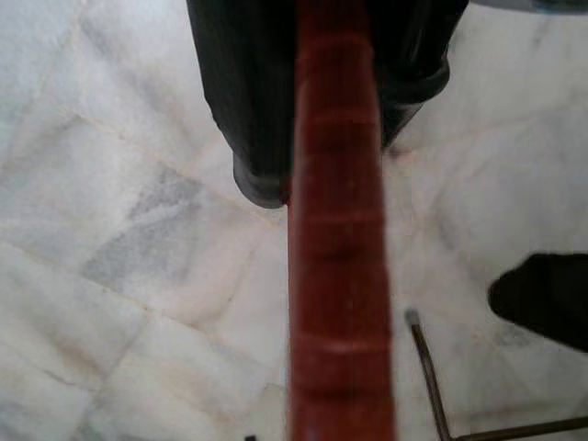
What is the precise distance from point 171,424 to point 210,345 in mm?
189

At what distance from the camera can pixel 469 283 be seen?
2.374ft

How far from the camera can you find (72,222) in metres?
0.602

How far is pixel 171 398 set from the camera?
0.698 meters

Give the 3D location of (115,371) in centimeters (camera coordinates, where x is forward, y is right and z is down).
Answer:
(67.1, -33.2, 26.9)

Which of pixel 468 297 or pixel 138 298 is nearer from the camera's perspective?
pixel 138 298

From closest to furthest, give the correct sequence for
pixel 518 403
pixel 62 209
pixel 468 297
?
pixel 62 209 → pixel 468 297 → pixel 518 403

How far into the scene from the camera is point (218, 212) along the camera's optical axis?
2.053ft

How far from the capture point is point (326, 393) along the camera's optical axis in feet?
0.151

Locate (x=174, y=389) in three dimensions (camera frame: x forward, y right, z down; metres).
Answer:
(0.694, -0.231, 0.311)

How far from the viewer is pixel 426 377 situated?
2.145 ft

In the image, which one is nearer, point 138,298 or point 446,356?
point 138,298

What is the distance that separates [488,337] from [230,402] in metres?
0.549

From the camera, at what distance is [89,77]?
0.557 metres

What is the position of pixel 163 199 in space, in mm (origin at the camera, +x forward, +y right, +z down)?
(611, -221, -44)

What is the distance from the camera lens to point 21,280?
0.613 meters

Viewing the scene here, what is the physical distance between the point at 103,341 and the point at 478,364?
755mm

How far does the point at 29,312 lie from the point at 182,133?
0.410 m

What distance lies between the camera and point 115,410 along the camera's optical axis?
68.9cm

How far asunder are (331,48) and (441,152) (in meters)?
0.651

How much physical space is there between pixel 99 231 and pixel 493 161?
0.708 metres

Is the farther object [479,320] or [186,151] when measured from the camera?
[479,320]

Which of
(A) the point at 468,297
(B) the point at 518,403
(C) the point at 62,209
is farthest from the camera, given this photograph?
(B) the point at 518,403
